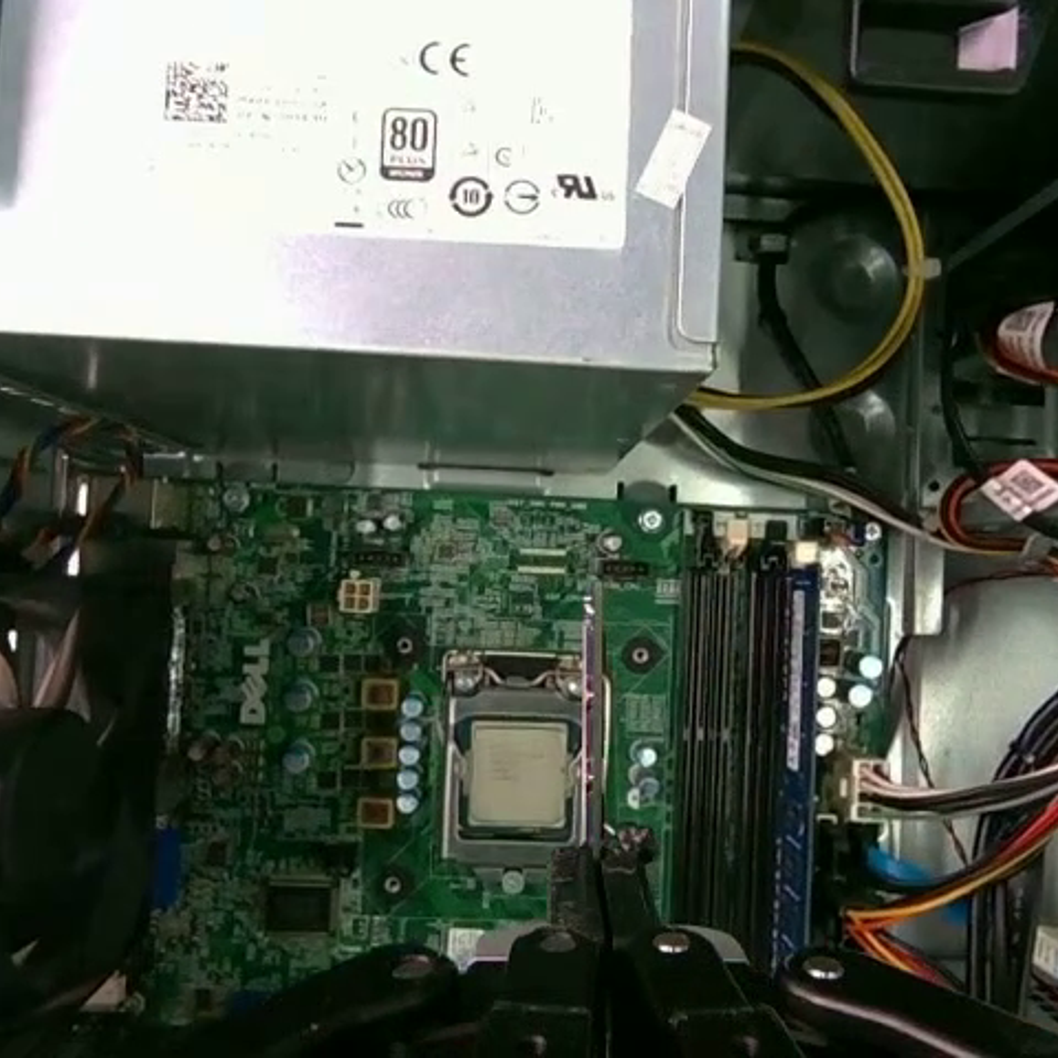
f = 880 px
Looking through the camera, how would the black fan at [1, 858] have to move, left/right, up/down and forward/back, to end up at the power supply box at [294, 230]? (in inches) Round it.
right by 2 / up by 4 / back by 1
Ignoring left and right, is the power supply box at [294, 230] up or down from the CPU socket in the picture?
up
Depth from the camera, the power supply box at [294, 230] as reference: is the CPU socket closer or farther?
farther
quick one: does the black fan move right or left to get to the CPU socket?
right
Based on the image, is the CPU socket less than 0.68 inches across?
nope
